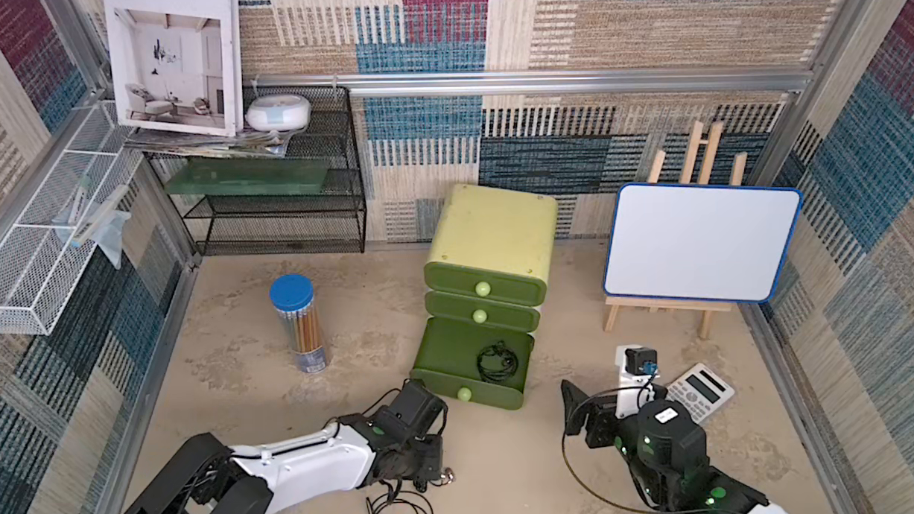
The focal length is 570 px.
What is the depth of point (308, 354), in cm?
98.8
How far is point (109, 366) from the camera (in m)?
0.973
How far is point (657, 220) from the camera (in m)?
0.951
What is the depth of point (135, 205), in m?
1.073
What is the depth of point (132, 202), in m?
1.063
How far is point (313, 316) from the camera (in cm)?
93.2
